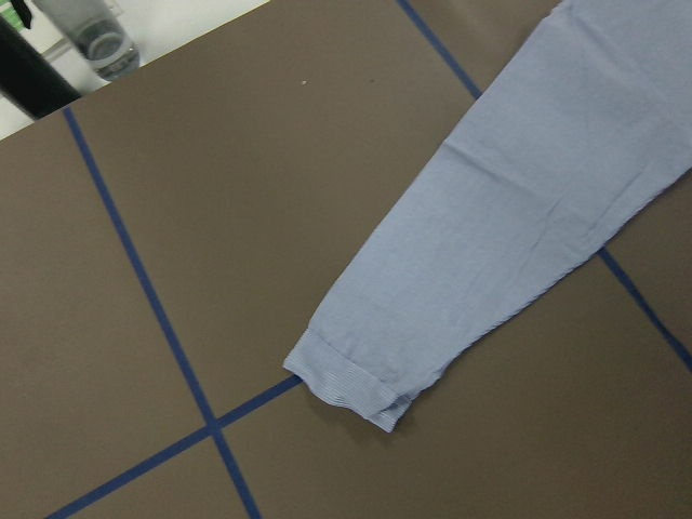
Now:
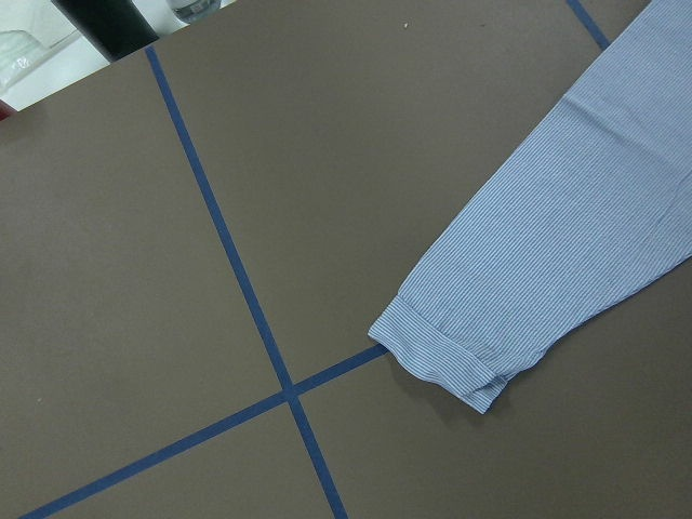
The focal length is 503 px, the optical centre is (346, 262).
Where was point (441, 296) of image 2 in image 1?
[349, 326]
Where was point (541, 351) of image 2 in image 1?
[438, 371]
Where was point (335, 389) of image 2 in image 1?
[254, 420]
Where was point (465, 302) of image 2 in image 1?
[370, 330]
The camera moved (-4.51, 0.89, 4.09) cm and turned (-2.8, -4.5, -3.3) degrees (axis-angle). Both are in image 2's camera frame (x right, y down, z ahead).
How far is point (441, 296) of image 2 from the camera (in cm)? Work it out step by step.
Same point in image 1: (349, 326)
Lens distortion: small
Without the rotation = (349, 326) rotated by (2.8, 4.5, 3.3) degrees = (385, 303)
Shift in x = 385 - 441 = -56 px
Pixels from centre = 385 - 346 = 39 px
Depth = (focal length · move right - pixels from centre · move ahead) / shift = (503 · (-4.51) - 39 · 4.09) / (-56) = (-2268.53 - 159.51) / (-56) = -2428.04 / (-56) = 43.4 cm
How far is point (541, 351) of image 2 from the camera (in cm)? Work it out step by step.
Same point in image 1: (438, 371)
Lens distortion: small
Without the rotation = (438, 371) rotated by (2.8, 4.5, 3.3) degrees = (473, 353)
Shift in x = 473 - 541 = -68 px
Pixels from centre = 473 - 346 = 127 px
Depth = (focal length · move right - pixels from centre · move ahead) / shift = (503 · (-4.51) - 127 · 4.09) / (-68) = (-2268.53 - 519.43) / (-68) = -2787.96 / (-68) = 41.0 cm
